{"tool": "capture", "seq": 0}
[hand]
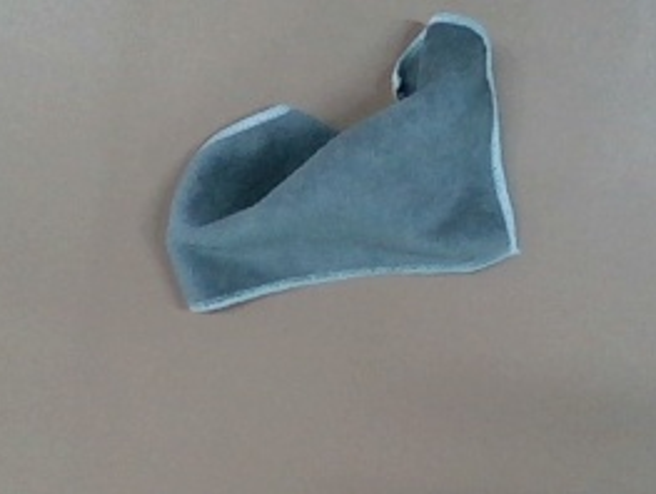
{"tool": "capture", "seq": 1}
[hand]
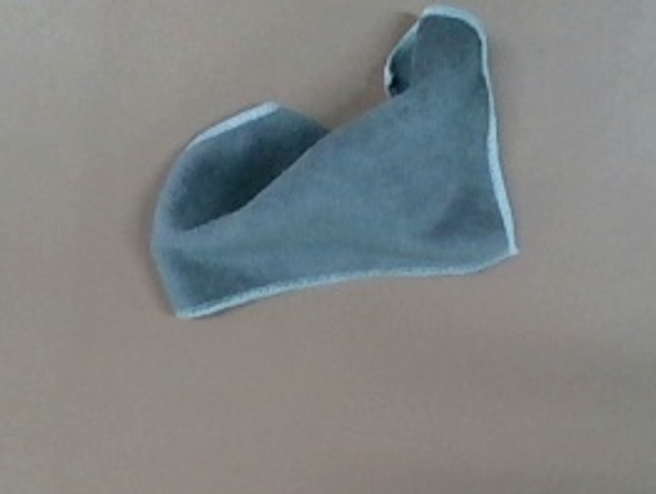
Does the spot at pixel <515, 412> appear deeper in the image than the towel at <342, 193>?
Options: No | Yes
Yes
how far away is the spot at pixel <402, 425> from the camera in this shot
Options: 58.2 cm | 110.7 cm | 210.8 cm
58.2 cm
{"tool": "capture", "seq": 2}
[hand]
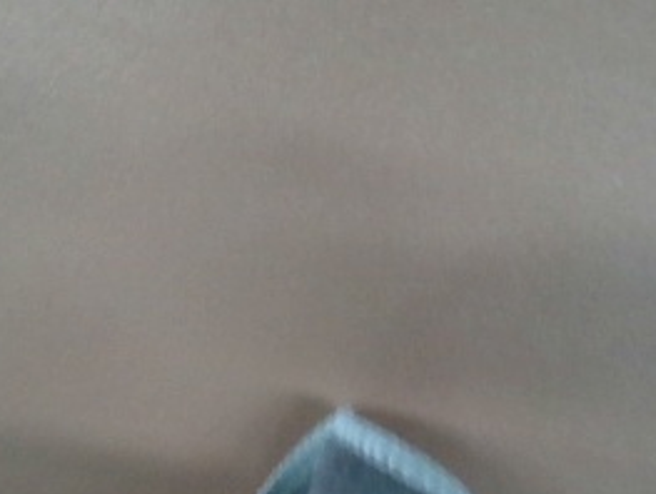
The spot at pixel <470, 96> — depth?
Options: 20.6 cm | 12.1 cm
20.6 cm
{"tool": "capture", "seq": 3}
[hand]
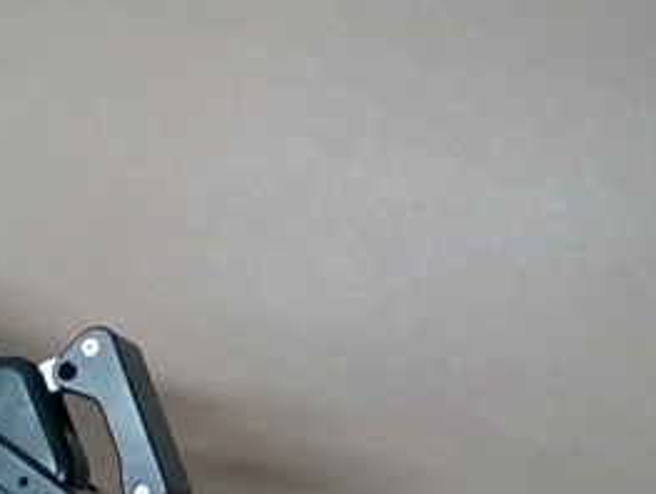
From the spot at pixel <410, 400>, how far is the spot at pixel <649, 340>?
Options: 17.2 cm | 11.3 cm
11.3 cm
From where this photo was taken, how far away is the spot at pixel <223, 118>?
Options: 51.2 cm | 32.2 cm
51.2 cm
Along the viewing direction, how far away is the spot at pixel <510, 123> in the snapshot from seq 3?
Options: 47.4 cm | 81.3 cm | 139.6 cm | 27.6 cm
47.4 cm
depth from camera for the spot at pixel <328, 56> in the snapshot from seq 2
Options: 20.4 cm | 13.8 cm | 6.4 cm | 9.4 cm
20.4 cm
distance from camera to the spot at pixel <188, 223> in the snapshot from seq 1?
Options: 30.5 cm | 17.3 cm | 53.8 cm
53.8 cm
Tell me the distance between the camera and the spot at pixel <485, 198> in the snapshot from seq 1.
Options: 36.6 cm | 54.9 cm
54.9 cm
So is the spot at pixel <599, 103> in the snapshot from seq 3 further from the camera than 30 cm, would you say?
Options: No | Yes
Yes
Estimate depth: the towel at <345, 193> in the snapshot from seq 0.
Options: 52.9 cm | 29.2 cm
52.9 cm
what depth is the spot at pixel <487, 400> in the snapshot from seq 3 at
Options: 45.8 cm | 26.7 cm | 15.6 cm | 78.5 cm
45.8 cm
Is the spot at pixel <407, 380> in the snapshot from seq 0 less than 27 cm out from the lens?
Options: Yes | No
No
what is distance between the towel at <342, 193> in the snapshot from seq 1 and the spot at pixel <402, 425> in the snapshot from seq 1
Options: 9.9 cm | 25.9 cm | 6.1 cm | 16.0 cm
16.0 cm
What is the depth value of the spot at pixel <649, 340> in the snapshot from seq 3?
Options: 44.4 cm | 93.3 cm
44.4 cm
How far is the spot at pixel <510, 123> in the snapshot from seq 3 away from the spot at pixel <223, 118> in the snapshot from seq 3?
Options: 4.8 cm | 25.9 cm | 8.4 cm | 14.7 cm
14.7 cm
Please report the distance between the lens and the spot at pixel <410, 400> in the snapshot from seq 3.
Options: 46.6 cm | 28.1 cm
46.6 cm
